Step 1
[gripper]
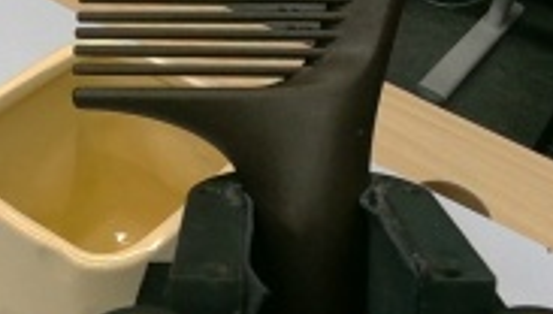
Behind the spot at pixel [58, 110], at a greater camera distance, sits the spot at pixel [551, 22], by 147 cm.
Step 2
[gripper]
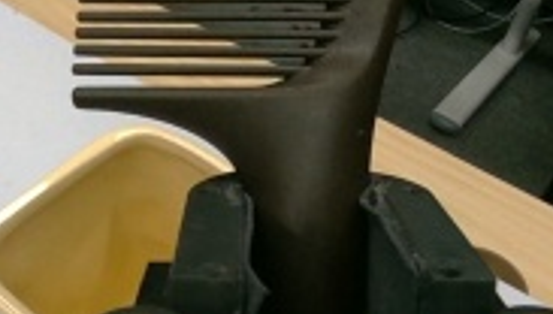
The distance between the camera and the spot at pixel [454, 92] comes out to 146 cm.
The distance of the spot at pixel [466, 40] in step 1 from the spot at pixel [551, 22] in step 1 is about 30 cm.
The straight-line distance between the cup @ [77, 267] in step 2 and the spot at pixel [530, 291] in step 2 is 24 cm.
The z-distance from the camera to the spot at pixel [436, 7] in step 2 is 175 cm.
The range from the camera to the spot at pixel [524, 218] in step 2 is 39 cm.
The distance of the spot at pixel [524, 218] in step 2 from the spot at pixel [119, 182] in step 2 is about 26 cm.
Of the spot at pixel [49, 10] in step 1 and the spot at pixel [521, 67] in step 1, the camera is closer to the spot at pixel [49, 10] in step 1.
